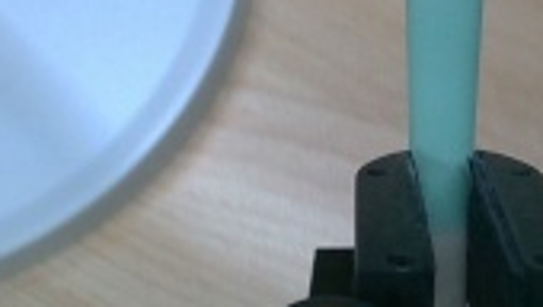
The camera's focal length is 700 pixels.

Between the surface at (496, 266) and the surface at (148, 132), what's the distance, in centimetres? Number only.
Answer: 14.6
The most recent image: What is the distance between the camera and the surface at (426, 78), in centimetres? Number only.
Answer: 8.9
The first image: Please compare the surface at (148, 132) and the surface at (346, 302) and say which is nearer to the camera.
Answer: surface at (346, 302)
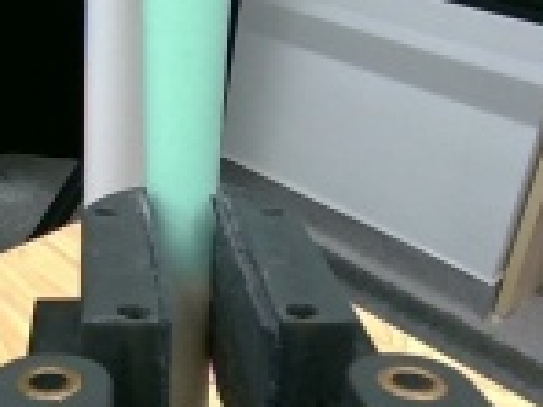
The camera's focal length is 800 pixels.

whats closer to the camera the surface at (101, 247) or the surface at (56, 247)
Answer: surface at (101, 247)
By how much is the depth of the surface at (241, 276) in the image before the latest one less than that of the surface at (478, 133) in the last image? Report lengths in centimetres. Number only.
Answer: 139.3
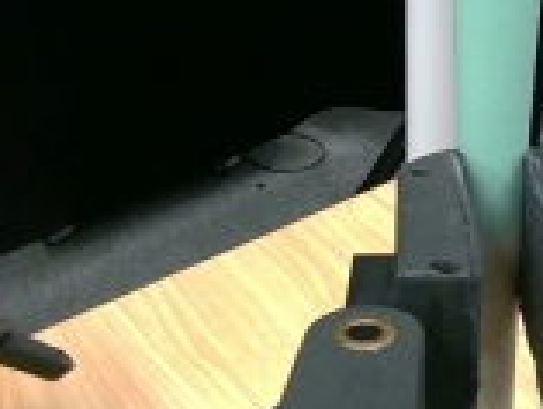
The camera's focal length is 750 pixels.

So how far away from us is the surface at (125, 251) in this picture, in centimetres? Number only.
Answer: 166.2
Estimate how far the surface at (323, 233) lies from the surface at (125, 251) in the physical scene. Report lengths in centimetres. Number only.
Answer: 106.9
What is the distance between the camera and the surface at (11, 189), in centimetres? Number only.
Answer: 157.0
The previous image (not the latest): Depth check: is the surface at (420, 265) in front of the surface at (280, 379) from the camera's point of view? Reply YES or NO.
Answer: NO
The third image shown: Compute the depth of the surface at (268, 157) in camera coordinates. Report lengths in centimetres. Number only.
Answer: 192.4
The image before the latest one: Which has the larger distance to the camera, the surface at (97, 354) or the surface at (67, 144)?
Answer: surface at (67, 144)
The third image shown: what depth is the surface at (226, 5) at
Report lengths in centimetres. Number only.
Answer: 164.0
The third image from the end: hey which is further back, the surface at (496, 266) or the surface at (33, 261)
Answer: surface at (33, 261)
